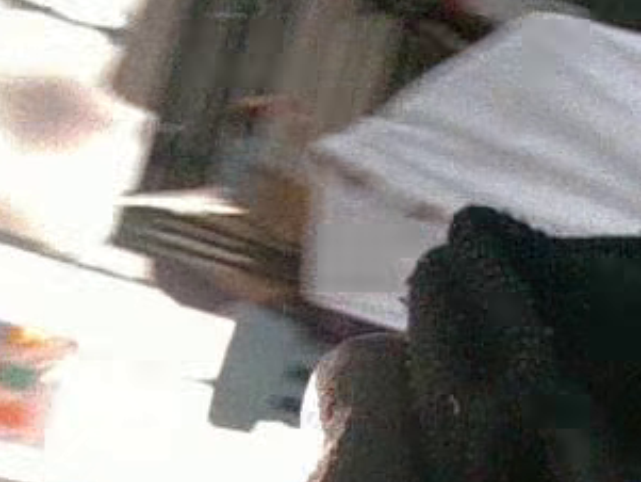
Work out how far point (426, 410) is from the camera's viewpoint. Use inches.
2.8in
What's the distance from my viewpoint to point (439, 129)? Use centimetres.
71.3cm
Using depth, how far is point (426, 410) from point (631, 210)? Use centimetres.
64.9cm
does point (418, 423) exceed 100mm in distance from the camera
no
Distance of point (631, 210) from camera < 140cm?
yes
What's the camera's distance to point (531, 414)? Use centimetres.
6.1cm
